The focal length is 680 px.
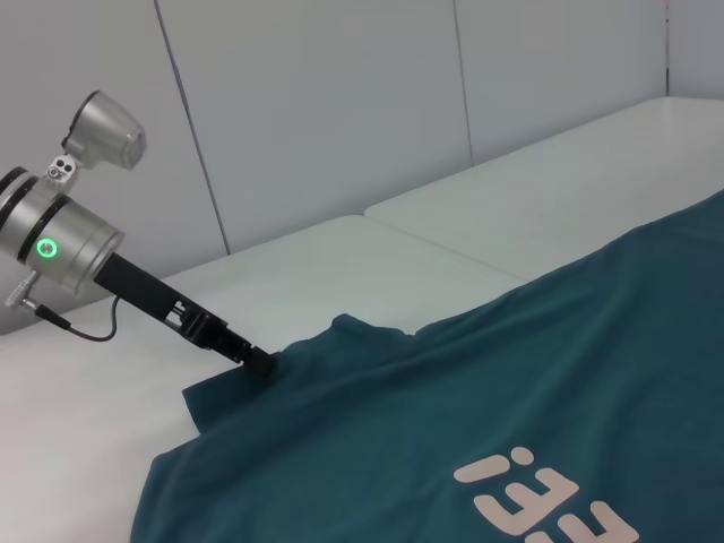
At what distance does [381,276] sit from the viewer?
0.722 m

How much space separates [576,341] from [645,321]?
5.7 centimetres

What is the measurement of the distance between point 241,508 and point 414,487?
4.23 inches

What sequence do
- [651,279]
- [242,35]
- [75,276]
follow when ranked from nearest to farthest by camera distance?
[75,276]
[651,279]
[242,35]

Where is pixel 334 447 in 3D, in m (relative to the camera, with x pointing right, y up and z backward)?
(-0.023, -0.115, -0.457)

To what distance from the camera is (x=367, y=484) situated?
421 mm

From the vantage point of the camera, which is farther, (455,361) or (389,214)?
(389,214)

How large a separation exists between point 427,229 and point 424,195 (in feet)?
0.441

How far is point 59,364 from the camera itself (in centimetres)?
67.7

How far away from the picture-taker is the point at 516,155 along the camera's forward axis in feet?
3.381

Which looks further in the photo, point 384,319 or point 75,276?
point 384,319

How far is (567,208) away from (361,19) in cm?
36.0

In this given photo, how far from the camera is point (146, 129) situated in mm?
811

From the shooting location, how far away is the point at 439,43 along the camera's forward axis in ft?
3.111

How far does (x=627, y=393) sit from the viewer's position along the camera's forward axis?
45.2cm

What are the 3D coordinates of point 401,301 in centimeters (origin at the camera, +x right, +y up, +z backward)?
(3.1, -2.6, -65.9)

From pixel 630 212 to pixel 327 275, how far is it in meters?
0.334

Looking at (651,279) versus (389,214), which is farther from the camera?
(389,214)

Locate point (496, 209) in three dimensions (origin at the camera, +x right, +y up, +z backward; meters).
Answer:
(0.154, 0.079, -0.833)

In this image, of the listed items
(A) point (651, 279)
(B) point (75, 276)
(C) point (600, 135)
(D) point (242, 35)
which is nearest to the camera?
(B) point (75, 276)

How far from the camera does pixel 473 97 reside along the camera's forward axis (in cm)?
100.1

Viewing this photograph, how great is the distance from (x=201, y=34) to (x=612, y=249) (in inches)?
20.47

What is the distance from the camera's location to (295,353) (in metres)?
0.586
